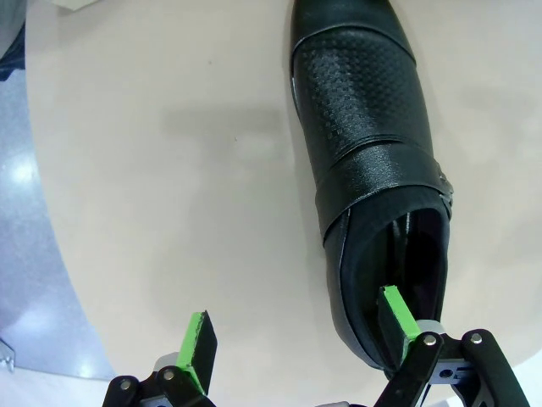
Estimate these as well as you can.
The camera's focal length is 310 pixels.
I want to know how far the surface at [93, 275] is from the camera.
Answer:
roughly 9 in
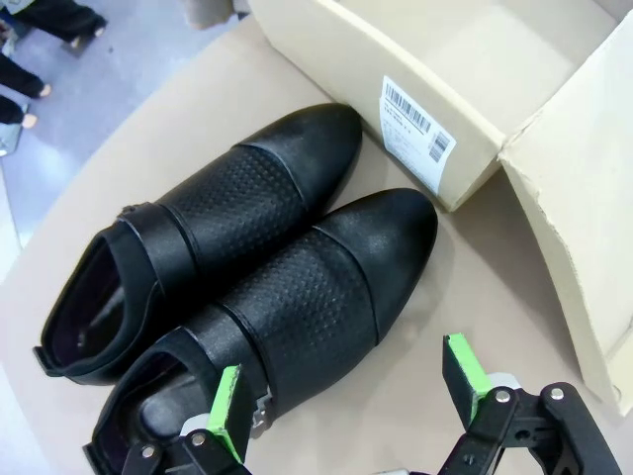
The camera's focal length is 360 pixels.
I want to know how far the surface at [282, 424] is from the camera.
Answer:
roughly 10 in
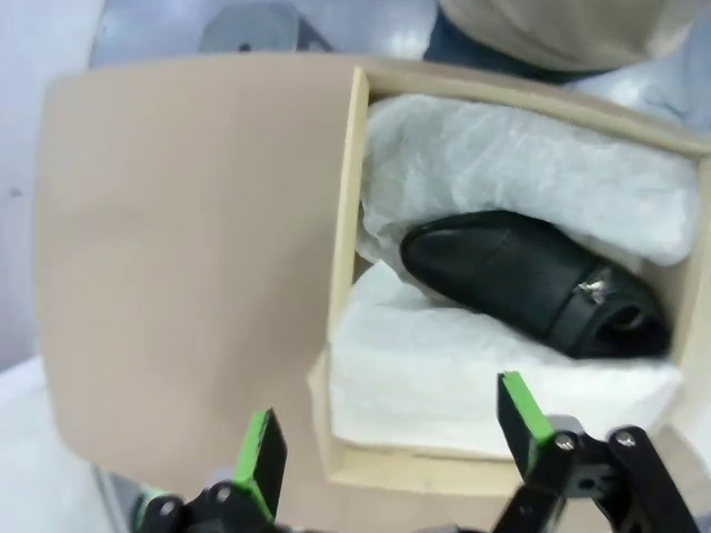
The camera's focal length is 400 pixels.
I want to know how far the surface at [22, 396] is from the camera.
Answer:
roughly 46 in
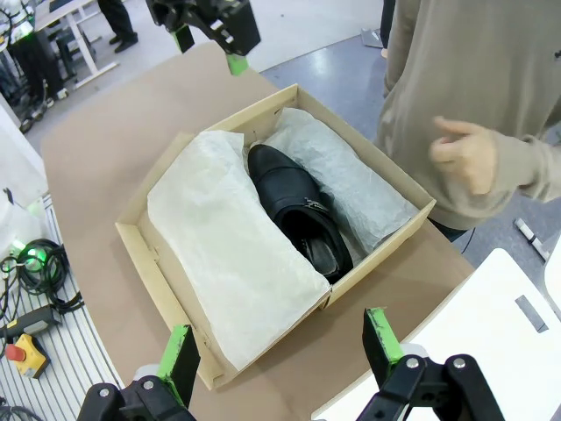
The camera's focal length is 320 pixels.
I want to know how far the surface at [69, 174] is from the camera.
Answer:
roughly 25 in
